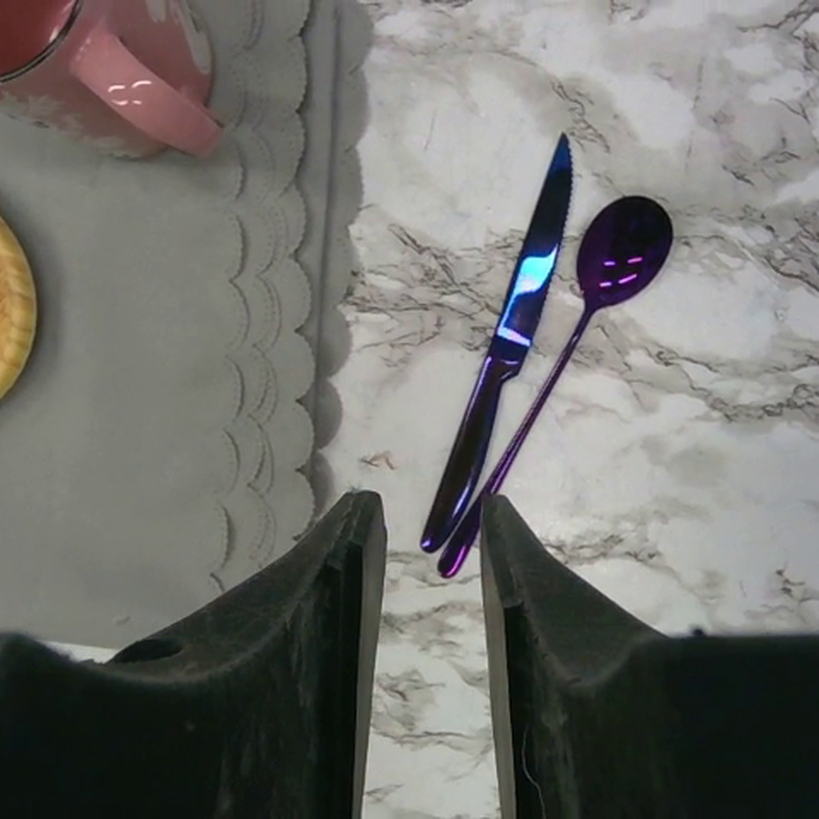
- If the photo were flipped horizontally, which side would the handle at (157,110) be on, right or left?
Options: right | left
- right
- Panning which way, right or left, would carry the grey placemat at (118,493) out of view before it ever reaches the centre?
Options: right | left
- right
